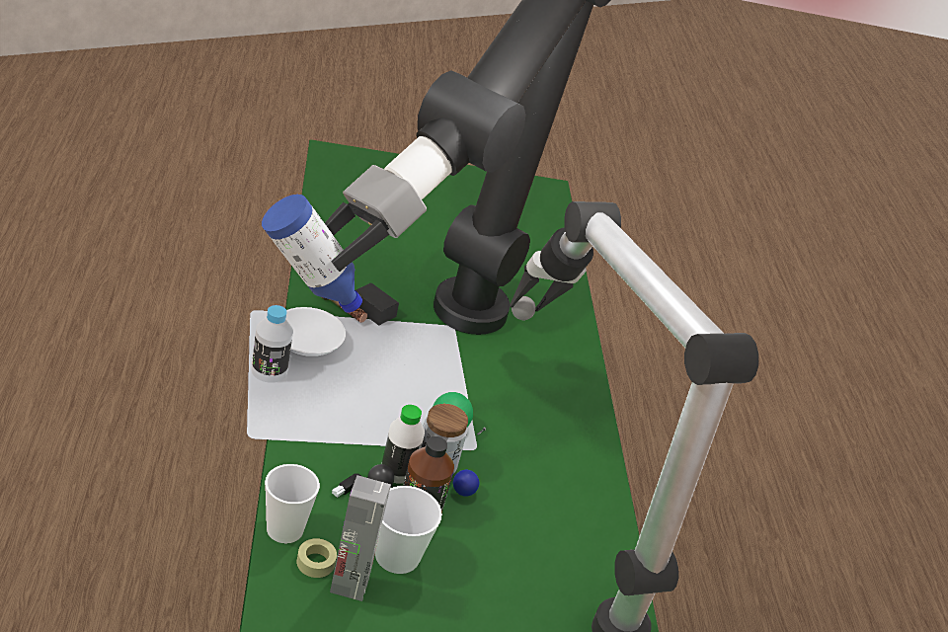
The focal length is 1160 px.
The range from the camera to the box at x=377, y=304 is 2.0 metres.
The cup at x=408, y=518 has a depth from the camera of 1.6 metres.
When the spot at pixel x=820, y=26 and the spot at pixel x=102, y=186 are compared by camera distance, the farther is the spot at pixel x=820, y=26.
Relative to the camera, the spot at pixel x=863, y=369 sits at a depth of 3.7 metres.
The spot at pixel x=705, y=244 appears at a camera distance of 4.1 metres.
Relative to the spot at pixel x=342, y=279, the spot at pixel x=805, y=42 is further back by 4.3 metres.
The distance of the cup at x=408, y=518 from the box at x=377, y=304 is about 0.5 metres.
